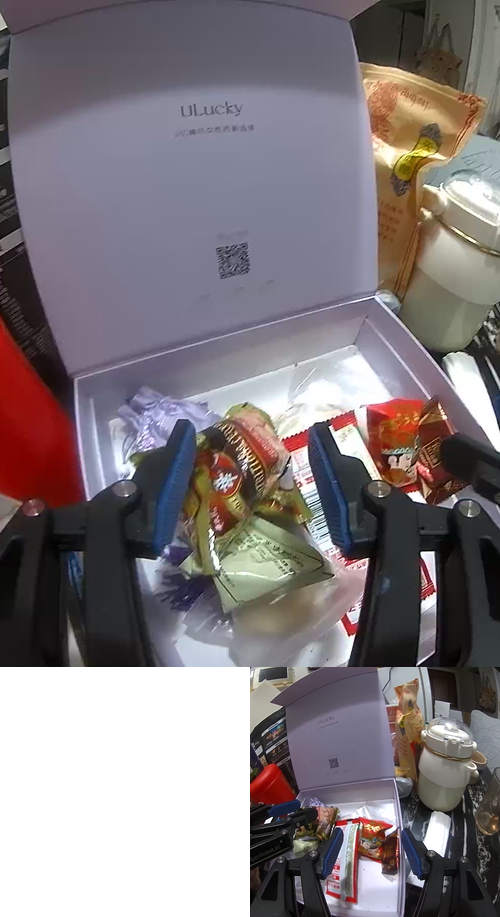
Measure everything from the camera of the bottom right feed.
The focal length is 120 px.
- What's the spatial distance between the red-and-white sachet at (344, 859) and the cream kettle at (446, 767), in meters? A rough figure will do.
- ~0.20 m
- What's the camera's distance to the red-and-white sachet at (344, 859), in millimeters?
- ~152 mm
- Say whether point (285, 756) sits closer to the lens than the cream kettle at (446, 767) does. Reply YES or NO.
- NO
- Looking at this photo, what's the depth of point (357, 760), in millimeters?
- ~207 mm
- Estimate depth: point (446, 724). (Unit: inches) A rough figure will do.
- ~5 in
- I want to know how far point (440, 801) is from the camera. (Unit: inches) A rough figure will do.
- ~7 in
